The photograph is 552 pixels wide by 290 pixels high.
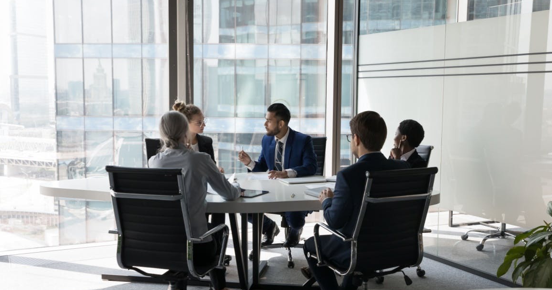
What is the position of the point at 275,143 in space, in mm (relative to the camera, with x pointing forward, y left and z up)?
(4383, 6, 12)

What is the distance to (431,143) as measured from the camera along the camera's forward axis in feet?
15.8

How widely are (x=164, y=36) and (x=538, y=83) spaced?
3.43m

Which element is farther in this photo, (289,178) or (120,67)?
(120,67)

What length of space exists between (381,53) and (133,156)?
281cm

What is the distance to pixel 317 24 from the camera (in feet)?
18.5

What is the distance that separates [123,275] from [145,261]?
1474 millimetres

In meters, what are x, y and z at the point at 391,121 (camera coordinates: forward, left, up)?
(5.31, -1.21, 0.25)

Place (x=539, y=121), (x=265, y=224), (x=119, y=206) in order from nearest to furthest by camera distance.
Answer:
(x=119, y=206)
(x=539, y=121)
(x=265, y=224)

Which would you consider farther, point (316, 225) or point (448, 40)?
point (448, 40)

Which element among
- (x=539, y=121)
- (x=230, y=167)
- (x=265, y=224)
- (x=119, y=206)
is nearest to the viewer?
(x=119, y=206)

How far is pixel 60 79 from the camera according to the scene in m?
4.87

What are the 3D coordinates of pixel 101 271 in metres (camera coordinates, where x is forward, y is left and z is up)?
(4.25, 1.46, -1.05)

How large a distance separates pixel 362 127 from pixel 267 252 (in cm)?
241

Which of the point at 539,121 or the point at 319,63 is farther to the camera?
the point at 319,63

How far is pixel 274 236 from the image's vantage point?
4833 mm

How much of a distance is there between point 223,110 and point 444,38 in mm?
2350

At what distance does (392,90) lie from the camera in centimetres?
527

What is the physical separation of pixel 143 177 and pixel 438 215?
3088mm

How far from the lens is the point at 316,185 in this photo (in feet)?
11.8

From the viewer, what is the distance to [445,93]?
4641 mm

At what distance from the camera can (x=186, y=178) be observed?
2850mm

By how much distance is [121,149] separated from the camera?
204 inches
